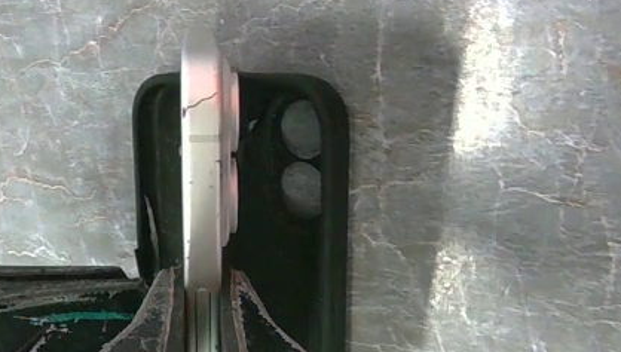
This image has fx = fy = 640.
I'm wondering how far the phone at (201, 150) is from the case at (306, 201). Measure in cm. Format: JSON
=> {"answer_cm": 7.0}
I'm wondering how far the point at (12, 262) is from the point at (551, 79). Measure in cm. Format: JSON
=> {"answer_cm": 24.1}
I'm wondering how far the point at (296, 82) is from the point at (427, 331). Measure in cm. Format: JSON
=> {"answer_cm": 7.7}
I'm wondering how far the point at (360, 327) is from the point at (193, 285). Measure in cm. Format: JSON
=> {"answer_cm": 8.1}
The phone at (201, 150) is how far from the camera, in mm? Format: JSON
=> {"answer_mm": 118}
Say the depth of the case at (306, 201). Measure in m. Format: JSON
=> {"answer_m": 0.185}
